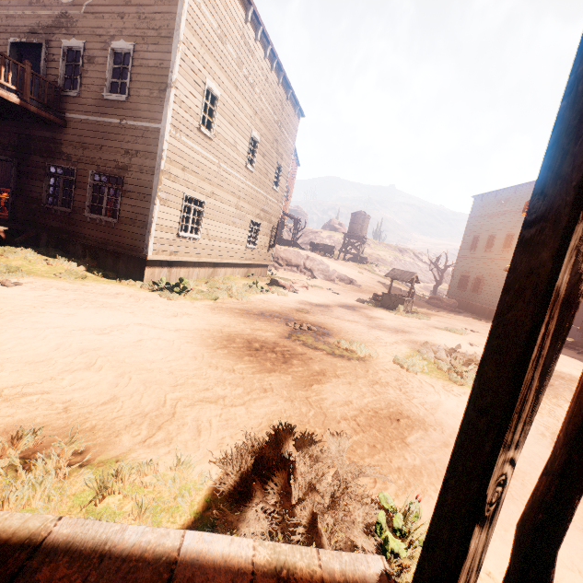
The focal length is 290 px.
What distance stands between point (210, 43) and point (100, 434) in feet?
40.2

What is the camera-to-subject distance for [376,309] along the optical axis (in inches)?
618

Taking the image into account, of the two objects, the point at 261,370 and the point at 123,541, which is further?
the point at 261,370

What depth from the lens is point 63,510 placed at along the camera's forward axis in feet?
6.84

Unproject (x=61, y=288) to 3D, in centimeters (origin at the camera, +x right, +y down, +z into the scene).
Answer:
(-577, -7, 740)

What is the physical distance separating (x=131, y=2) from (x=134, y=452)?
41.5 ft

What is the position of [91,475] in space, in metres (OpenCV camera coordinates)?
(-1.60, 1.48, 2.36)

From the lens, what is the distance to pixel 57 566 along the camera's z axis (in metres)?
0.91

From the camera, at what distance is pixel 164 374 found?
4.27 m

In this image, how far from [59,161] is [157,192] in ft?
13.8

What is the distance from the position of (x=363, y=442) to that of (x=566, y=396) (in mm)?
6839

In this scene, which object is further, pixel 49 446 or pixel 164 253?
pixel 164 253

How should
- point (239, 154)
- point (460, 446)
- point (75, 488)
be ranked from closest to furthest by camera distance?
point (460, 446)
point (75, 488)
point (239, 154)

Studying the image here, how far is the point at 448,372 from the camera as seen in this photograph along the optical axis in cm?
691

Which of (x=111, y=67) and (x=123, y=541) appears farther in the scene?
(x=111, y=67)

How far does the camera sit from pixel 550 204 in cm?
82

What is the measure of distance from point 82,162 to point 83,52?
3462 millimetres

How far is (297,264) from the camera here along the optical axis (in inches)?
1045

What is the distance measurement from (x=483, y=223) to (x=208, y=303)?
28156mm

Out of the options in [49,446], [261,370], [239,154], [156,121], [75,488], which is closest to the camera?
[75,488]

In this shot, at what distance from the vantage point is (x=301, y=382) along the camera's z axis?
4977 mm

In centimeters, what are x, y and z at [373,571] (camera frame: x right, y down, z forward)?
(31, 106, 112)

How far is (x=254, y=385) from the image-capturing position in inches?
178
